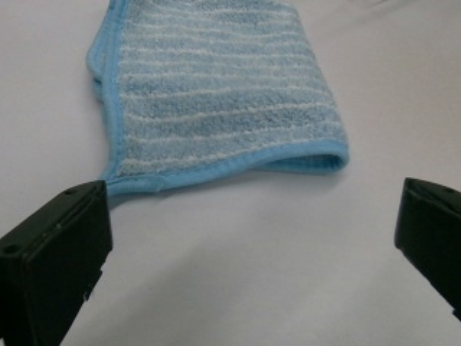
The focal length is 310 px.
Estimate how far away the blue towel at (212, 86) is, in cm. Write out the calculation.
Actual span ≈ 13.6 cm
Edges: (101, 99), (322, 75)
Apparent span = sqrt((322 - 101)^2 + (99 - 75)^2) = 222 px
Distance = focal length * actual span / apparent span = 310 * 13.6 / 222 = 19.0 cm
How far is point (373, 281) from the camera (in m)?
0.144
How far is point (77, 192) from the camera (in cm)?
8.4
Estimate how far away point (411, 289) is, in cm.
14.3
